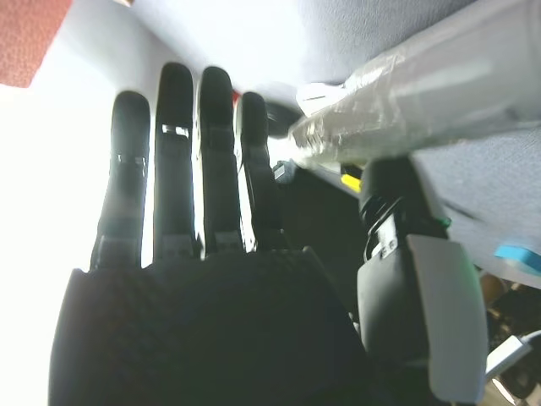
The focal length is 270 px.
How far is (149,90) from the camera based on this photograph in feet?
1.253

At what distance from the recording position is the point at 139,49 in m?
0.336

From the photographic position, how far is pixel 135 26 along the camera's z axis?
0.311m

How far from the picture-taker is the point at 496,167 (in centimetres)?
15.8

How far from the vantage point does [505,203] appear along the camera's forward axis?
19.7 centimetres

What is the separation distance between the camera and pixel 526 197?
6.67 inches

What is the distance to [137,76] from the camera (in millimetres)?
360

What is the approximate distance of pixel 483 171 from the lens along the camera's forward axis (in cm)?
17.2
